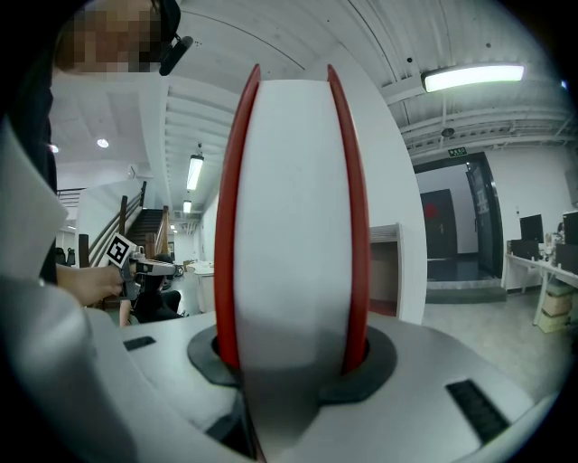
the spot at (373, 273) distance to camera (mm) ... 543
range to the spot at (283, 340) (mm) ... 51
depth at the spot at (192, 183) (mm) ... 2069
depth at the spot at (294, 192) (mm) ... 56
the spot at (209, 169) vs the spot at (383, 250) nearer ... spot at (383, 250)
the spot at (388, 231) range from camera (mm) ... 488
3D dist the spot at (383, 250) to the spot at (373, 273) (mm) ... 111
